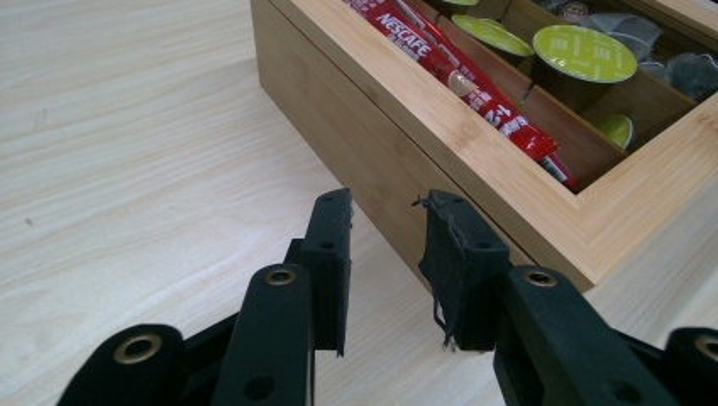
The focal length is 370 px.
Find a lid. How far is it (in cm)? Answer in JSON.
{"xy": [585, 54], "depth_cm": 19.2}
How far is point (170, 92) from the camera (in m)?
0.26
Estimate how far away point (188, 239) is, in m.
0.20
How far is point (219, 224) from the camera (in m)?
0.20
